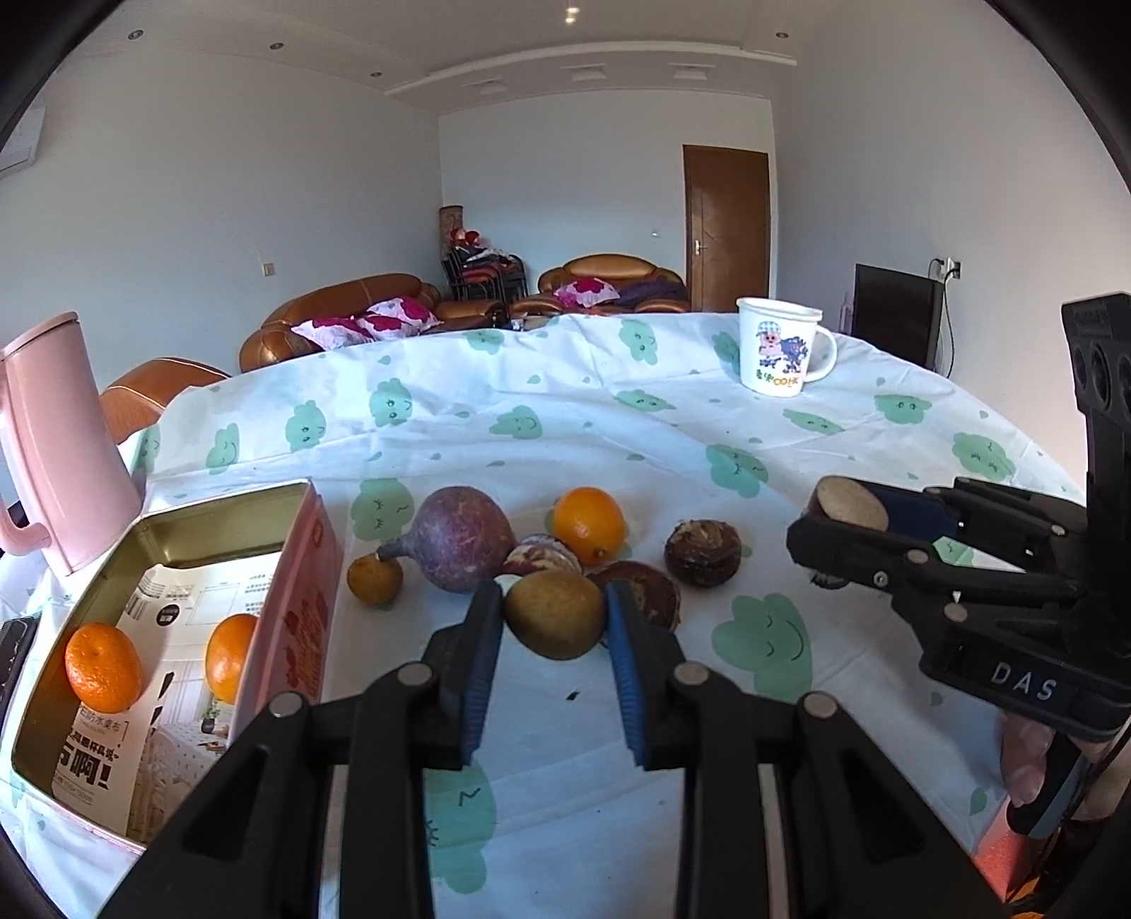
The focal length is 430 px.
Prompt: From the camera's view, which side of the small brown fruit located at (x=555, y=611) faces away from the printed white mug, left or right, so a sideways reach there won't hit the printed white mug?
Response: left

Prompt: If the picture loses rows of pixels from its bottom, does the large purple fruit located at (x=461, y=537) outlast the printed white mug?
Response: no

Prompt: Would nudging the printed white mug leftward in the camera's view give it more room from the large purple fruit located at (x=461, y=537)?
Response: no

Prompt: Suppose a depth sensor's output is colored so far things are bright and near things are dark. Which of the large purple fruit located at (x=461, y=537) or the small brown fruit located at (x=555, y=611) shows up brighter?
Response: the large purple fruit

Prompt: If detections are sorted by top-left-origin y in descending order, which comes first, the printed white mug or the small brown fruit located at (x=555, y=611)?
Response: the small brown fruit

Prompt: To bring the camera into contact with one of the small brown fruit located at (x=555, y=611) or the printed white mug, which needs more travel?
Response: the printed white mug

